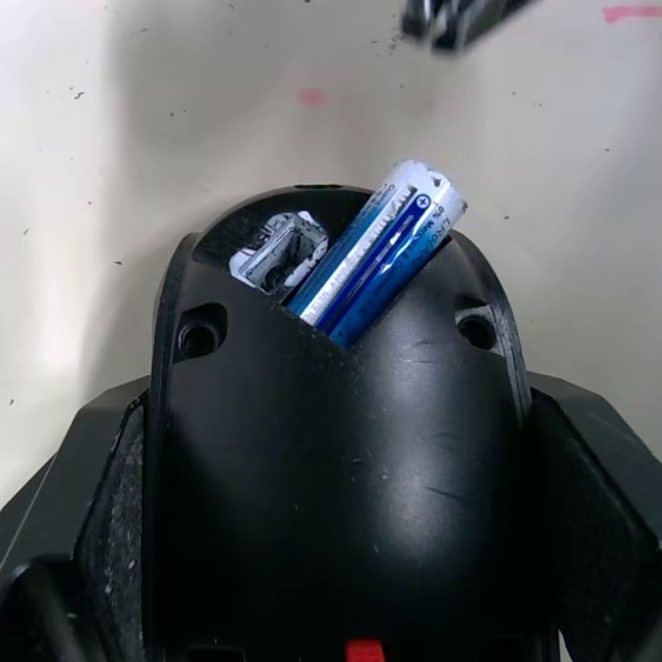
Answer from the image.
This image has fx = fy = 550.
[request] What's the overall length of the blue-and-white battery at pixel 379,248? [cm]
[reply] About 3.1 cm.
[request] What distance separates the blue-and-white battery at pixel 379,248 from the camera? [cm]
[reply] About 8.1 cm.
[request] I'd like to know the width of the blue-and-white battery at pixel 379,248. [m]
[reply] About 0.012 m.
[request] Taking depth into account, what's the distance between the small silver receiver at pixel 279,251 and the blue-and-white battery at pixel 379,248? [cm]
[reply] About 1.6 cm.
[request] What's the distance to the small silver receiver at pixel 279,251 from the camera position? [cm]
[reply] About 8.6 cm.
